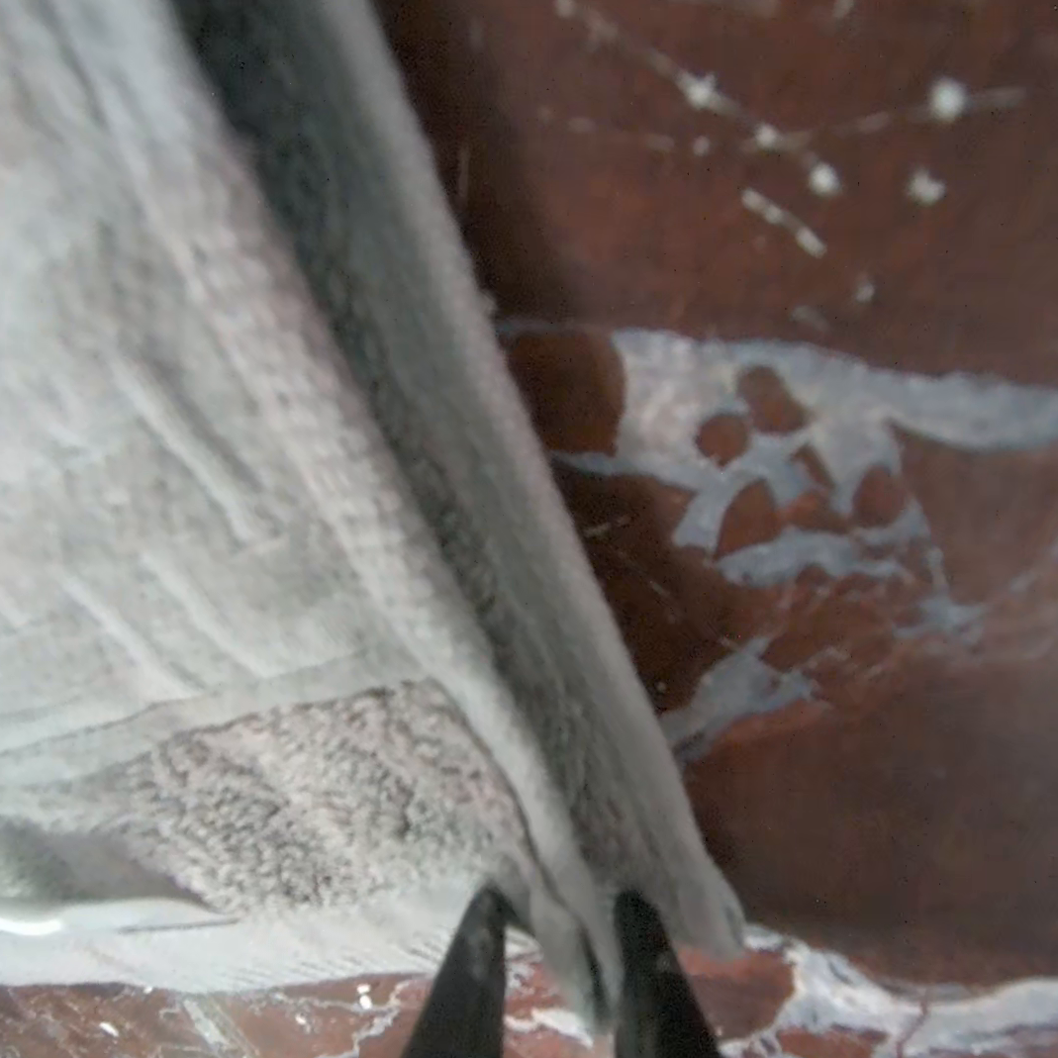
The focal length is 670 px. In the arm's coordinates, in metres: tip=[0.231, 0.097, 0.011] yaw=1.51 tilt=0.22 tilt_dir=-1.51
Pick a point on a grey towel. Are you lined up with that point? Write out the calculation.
Grey towel: pixel (123, 641)
Spot straight below the gripper: (546, 915)
Gap right in the picture ~ -0.051 m
Gap up in the picture ~ 0.039 m
Picture right, in the arm's axes = (cos(yaw), sin(yaw)) = (cos(1.51), sin(1.51)) = (0.061, 0.998)
Picture up, in the arm's axes = (-sin(yaw), cos(yaw)) = (-0.998, 0.061)
Move = gap right * picture right + gap up * picture up = -0.051 * (0.061, 0.998) + 0.039 * (-0.998, 0.061) = (-0.042, -0.049) m
Goal = tip + move = (0.231, 0.097) + (-0.042, -0.049) = (0.189, 0.048) m
Distance to move = sqrt((-0.042)**2 + (-0.049)**2) = 0.065 m
Lined up (within 0.02 m)? 0.065 >= 0.02, so no
